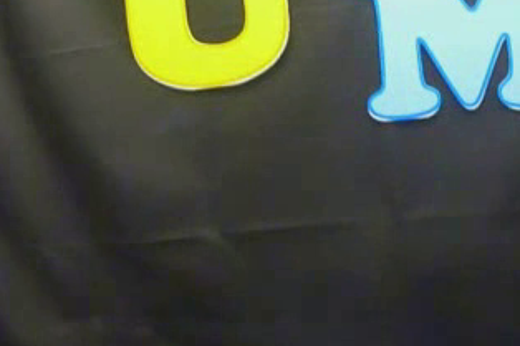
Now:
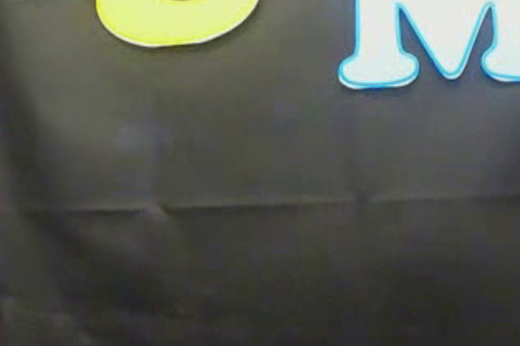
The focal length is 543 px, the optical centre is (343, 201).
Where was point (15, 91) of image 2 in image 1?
[70, 139]
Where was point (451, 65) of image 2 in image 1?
[470, 97]
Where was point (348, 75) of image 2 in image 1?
[377, 109]
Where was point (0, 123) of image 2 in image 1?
[61, 168]
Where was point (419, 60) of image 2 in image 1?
[441, 93]
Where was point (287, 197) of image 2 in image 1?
[332, 218]
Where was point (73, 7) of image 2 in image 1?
[111, 55]
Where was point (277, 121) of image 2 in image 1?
[317, 153]
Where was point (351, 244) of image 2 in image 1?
[391, 254]
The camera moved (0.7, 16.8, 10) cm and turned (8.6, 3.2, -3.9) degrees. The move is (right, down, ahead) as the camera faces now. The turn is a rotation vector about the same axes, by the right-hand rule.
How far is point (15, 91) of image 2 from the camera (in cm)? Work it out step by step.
Match in image 1: (70, 139)
Lens distortion: too large to triangulate
Depth ≈ 72.6 cm
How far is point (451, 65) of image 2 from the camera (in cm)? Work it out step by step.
Match in image 1: (470, 97)
Lens distortion: too large to triangulate
Depth ≈ 73.2 cm
